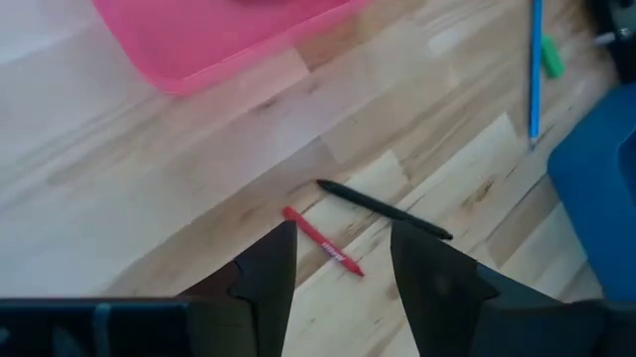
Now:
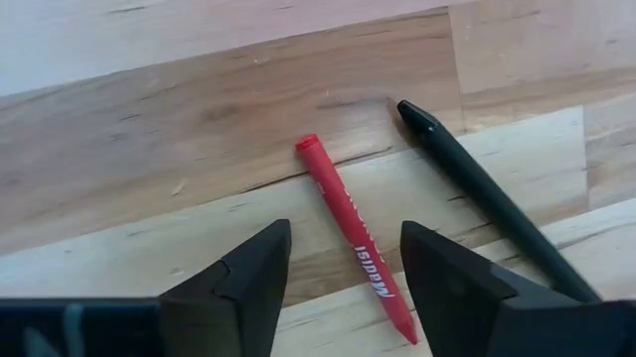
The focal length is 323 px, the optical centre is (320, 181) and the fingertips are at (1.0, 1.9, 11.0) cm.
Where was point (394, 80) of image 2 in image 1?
[310, 172]
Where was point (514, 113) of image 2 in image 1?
[363, 164]
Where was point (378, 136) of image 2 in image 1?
[312, 196]
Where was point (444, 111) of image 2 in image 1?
[335, 175]
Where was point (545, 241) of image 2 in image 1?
[400, 211]
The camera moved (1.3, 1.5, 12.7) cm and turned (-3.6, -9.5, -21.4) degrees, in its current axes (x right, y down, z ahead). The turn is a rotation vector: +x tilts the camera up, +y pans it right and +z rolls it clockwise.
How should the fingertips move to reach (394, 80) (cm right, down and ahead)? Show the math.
Match in image 1: (310, 172)
Lens distortion: small
Without the rotation = (310, 172) rotated by (3.6, 9.5, 21.4) degrees = (371, 159)
Parallax in y = 159 - 80 = 79 px
Pixels from centre = 159 - 181 = -22 px
Depth = (focal length * move down - pixels from centre * move ahead) / parallax = (323 * 1.5 - (-22) * 12.7) / 79 = (484.5 - (-279.4)) / 79 = 763.9 / 79 = 9.7 cm
Right of the camera = (x - centre x) * depth / focal length = (394 - 320) * 9.7 / 323 = 2.2 cm
Down from the camera = (y - centre y) * depth / focal length = (80 - 181) * 9.7 / 323 = -3.0 cm
From the fingertips = (right, down, depth) - fingertips = (2.2, -3.0, 9.7) - (1.0, 1.9, 11.0) = (1.2, -4.9, -1.3) cm
Would the fingertips close on that exact spot? no
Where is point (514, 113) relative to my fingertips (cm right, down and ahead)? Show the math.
Match in image 1: (363, 164)
Lens distortion: small
Without the rotation = (363, 164) rotated by (3.6, 9.5, 21.4) degrees = (426, 171)
Parallax in x = 426 - 514 = -88 px
Pixels from centre = 426 - 320 = 106 px
Depth = (focal length * move right - pixels from centre * move ahead) / parallax = (323 * 1.3 - 106 * 12.7) / (-88) = (419.9 - 1346.2) / (-88) = -926.3 / (-88) = 10.5 cm
Right of the camera = (x - centre x) * depth / focal length = (514 - 320) * 10.5 / 323 = 6.3 cm
Down from the camera = (y - centre y) * depth / focal length = (113 - 181) * 10.5 / 323 = -2.2 cm
From the fingertips = (right, down, depth) - fingertips = (6.3, -2.2, 10.5) - (1.0, 1.9, 11.0) = (5.3, -4.1, -0.5) cm
Would the fingertips close on that exact spot? no
